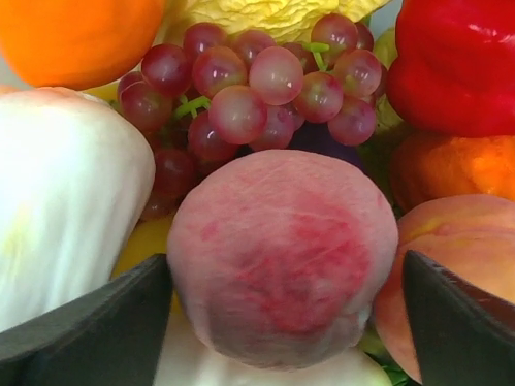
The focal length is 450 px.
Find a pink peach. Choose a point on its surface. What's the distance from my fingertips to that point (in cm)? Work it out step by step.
Where the fingertips would meet: pixel (286, 263), depth ≈ 14.9 cm
Pink peach: pixel (281, 252), depth ≈ 11.4 cm
Ahead = object depth - fingertip depth = 11.4 - 14.9 = -3.5 cm
Right of the fingertips ≈ -0.1 cm
Down from the fingertips ≈ -0.7 cm
Distance = √(ahead² + right² + down²) = √((-3.5)² + (-0.1)² + (-0.7)²) = 3.6 cm
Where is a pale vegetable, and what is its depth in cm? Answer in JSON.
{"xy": [33, 218], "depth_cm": 12.0}
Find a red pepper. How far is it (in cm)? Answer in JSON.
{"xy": [508, 62], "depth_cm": 15.7}
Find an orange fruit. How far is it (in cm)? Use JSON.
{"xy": [74, 10], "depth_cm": 12.1}
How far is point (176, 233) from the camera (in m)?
0.13
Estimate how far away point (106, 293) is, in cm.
10.7
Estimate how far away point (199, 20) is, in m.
0.16
